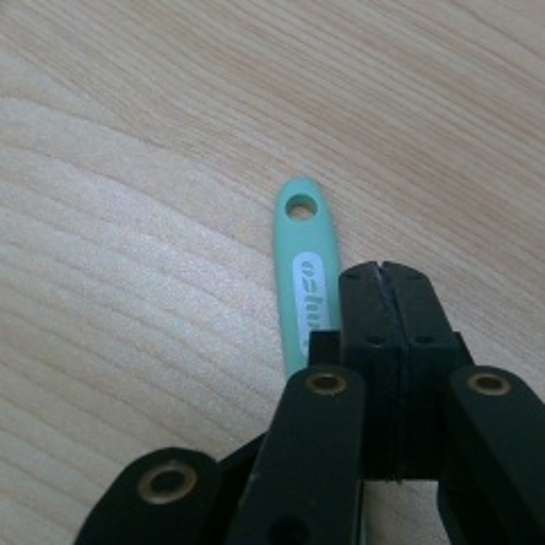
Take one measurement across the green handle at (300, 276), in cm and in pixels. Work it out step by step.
Actual size ≈ 1.5 cm
Opposite edges: (275, 278), (338, 274)
Apparent size = √((338 - 275)² + (278 - 274)²) = 63 px
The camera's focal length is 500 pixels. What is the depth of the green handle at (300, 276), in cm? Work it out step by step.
Distance = focal length · actual size / apparent size = 500 · 1.5 / 63 = 11.9 cm
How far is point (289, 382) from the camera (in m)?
0.07
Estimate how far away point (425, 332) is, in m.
0.08
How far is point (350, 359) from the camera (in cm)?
7.6
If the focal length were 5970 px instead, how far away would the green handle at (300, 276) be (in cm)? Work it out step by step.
Distance = focal length · actual size / apparent size = 5970 · 1.5 / 63 = 142.1 cm
